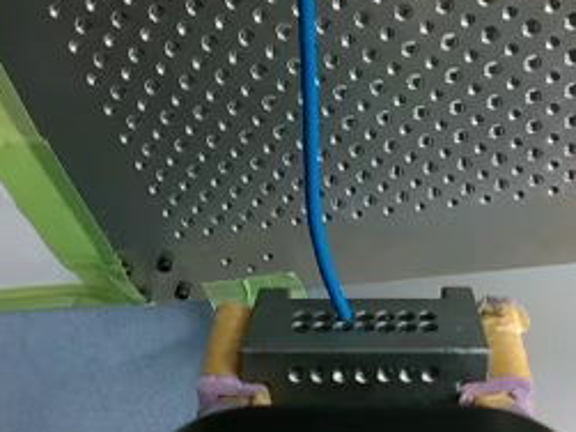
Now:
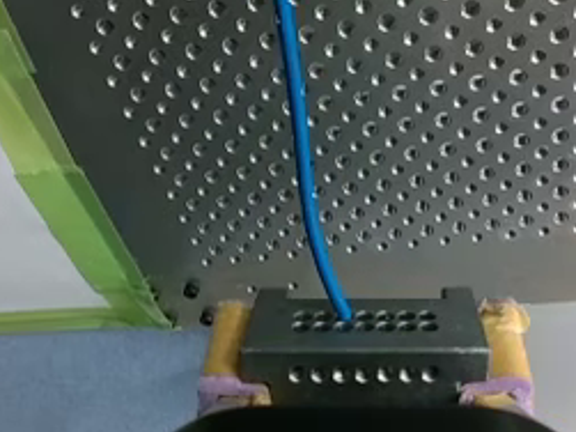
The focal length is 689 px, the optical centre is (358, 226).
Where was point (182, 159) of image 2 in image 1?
[149, 128]
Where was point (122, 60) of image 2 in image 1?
[83, 24]
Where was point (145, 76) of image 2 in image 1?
[108, 41]
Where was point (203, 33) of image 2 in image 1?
out of view
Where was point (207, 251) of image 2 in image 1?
[180, 223]
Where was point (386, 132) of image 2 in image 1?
[358, 95]
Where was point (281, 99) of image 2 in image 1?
[249, 63]
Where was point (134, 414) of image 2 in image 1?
[111, 394]
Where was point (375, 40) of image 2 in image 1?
out of view
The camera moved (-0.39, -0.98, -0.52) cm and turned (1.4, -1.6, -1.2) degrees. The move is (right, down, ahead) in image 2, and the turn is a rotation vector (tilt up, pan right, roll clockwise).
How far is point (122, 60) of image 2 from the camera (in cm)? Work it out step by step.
Same point in image 1: (83, 24)
Lens distortion: small
Without the rotation = (83, 24) rotated by (-1.4, 1.6, 1.2) degrees = (111, 39)
Parallax in y = 39 − 60 = -21 px
Pixels from centre = 39 − 226 = -187 px
Depth = (focal length × move down − pixels from centre × move ahead) ÷ parallax = (689 × (-0.98) − (-187) × (-0.52)) ÷ (-21) = (-675.22 − 97.24) ÷ (-21) = -772.46 ÷ (-21) = 36.8 cm
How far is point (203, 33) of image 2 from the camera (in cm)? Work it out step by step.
Same point in image 1: out of view, so can't triangulate
Depth by eye ≈ 34.7 cm
